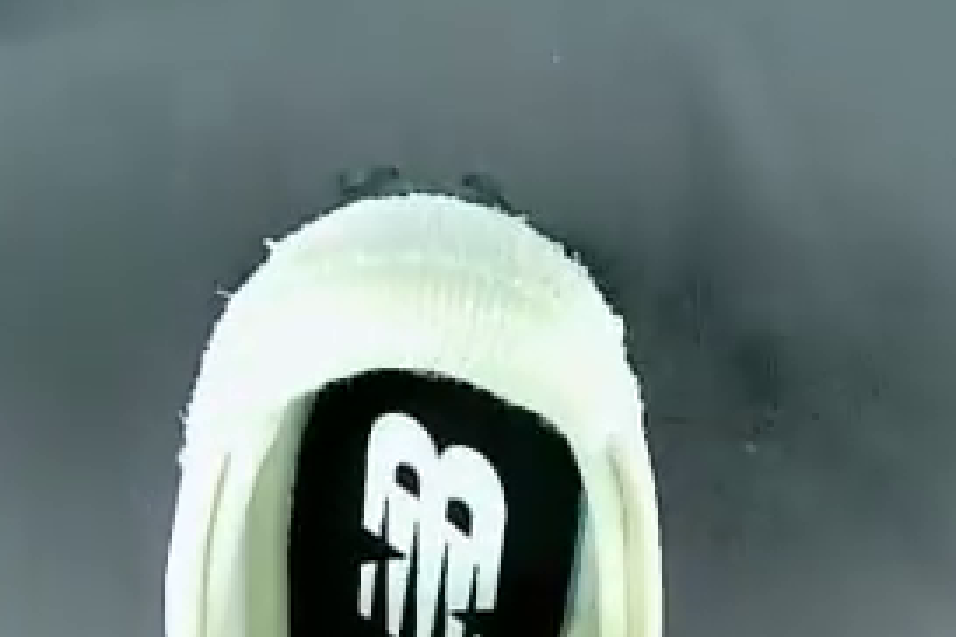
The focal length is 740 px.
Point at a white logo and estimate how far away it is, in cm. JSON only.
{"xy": [442, 565], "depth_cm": 13.1}
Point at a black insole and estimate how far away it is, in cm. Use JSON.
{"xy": [435, 495], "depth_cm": 13.0}
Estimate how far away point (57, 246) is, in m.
0.163
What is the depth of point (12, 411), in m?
0.168
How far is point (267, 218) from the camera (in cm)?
16.9
